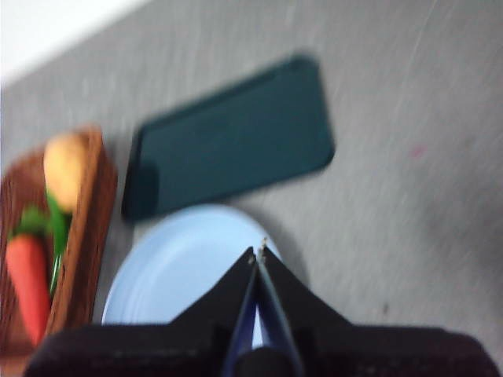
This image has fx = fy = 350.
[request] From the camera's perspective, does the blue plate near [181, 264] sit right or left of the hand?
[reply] left
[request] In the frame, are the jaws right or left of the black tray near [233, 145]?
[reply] right
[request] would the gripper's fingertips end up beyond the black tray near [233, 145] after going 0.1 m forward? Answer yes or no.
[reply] no
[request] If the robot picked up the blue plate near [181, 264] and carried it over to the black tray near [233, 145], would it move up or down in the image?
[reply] up
